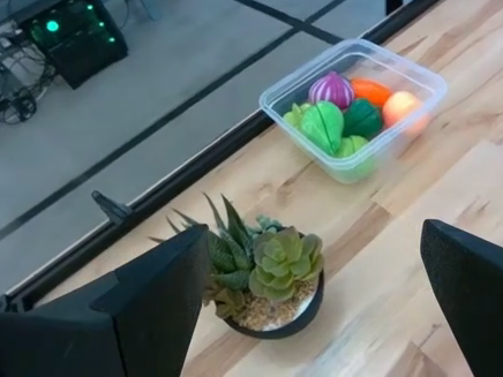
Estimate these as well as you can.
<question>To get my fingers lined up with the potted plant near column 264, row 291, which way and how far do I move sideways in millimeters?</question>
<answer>Left by 23 mm</answer>
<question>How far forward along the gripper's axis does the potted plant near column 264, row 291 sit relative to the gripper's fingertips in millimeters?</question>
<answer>160 mm</answer>
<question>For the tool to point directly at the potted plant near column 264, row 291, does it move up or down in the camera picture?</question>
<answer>Down</answer>
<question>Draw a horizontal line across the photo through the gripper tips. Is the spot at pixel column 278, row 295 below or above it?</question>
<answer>Below</answer>
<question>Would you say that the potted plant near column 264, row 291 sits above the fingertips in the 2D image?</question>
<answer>No</answer>
